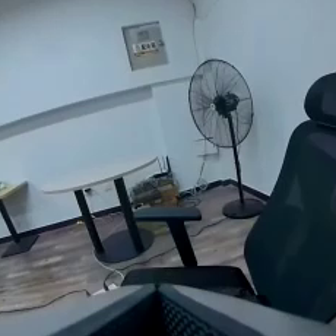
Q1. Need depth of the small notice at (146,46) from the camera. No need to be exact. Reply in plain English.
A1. The small notice at (146,46) is at a depth of 2.4 m.

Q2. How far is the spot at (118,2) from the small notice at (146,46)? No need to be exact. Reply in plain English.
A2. Straight-line distance, the spot at (118,2) to the small notice at (146,46): 0.6 m.

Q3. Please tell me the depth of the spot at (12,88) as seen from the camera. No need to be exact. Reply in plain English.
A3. Relative to the camera, the spot at (12,88) sits at a depth of 2.2 m.

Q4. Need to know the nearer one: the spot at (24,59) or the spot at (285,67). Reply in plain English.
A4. Out of the spot at (24,59) and the spot at (285,67), closest to the camera is the spot at (285,67).

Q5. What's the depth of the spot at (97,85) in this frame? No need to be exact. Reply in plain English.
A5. In this image, the depth of the spot at (97,85) is roughly 2.4 m.

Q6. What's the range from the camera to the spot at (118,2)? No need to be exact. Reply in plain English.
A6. The distance between the camera and the spot at (118,2) comes out to 2.2 m.

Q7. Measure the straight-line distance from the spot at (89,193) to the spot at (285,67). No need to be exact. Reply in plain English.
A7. From the spot at (89,193) to the spot at (285,67) it is 2.4 m.

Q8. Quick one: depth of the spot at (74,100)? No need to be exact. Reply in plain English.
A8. Looking through the camera, the spot at (74,100) is about 2.4 m away.

